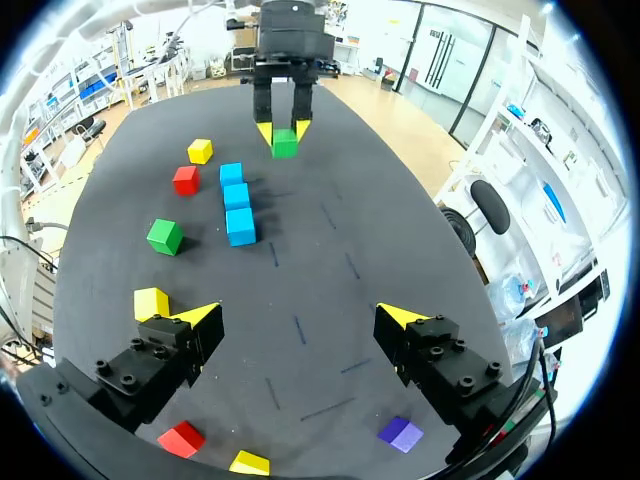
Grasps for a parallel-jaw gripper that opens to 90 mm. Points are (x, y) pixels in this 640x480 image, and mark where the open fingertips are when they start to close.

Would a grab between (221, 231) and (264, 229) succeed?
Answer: Yes

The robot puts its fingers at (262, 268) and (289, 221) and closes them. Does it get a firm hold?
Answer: No

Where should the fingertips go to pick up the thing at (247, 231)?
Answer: [[221, 234], [263, 228]]

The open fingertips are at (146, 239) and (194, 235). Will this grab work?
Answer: Yes

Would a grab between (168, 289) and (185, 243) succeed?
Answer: No

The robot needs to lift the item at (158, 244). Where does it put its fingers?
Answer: [[159, 263], [179, 220]]

